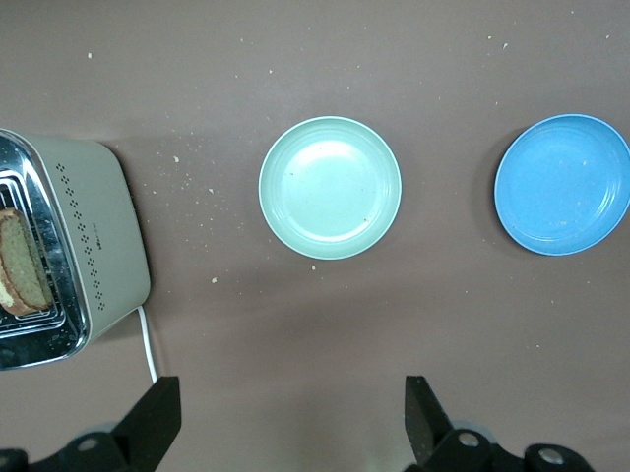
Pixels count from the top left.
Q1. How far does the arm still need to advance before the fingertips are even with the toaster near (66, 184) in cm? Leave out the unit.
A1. 24.6

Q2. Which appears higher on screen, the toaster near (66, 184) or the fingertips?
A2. the toaster near (66, 184)

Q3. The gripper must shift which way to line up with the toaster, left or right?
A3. left

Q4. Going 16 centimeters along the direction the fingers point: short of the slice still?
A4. yes

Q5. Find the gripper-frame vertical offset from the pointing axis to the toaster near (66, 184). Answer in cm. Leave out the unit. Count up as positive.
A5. 10.0

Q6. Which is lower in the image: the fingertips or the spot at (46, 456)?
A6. the spot at (46, 456)

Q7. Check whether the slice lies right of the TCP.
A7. no

